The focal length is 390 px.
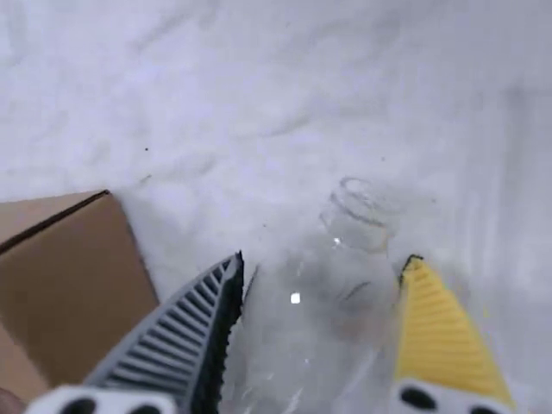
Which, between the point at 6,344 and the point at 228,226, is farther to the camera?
the point at 228,226

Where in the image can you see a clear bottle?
(315, 333)

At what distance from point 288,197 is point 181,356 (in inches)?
2.42

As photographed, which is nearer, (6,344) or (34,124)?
(6,344)

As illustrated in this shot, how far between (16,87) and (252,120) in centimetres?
8.1

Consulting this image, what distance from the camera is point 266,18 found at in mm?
109

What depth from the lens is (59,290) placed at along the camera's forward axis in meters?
0.12

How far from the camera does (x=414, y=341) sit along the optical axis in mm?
93

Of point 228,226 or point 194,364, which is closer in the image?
point 194,364

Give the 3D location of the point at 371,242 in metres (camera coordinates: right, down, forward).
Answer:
(0.031, 0.012, 0.129)

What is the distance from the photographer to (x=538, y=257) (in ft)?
0.39

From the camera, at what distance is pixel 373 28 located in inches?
4.21

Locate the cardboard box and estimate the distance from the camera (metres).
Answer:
[60,284], 0.119 metres

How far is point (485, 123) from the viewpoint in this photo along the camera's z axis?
10.9 centimetres

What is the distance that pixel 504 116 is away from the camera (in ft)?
0.35

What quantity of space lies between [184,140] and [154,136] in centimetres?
1.0

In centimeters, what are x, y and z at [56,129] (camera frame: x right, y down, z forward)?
(-7.7, -2.7, 13.6)

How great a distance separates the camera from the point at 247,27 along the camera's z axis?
111 millimetres
